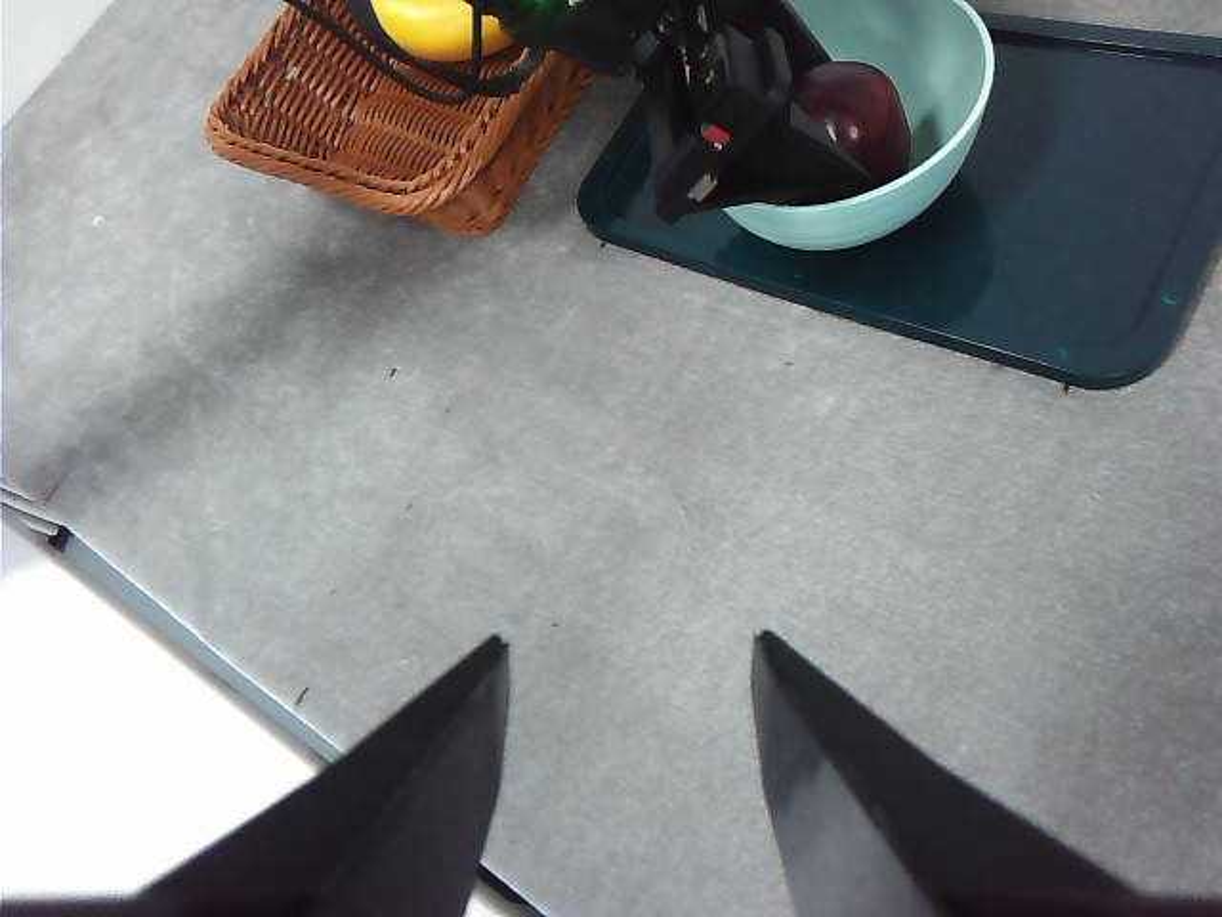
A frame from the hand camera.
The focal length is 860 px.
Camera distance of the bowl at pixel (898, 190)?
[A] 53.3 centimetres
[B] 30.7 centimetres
B

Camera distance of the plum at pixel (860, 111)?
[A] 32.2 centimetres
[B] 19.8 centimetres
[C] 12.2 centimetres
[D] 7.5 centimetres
A

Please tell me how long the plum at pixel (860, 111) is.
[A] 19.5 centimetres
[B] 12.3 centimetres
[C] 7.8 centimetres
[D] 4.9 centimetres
D

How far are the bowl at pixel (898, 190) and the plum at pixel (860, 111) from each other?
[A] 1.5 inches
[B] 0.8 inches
A

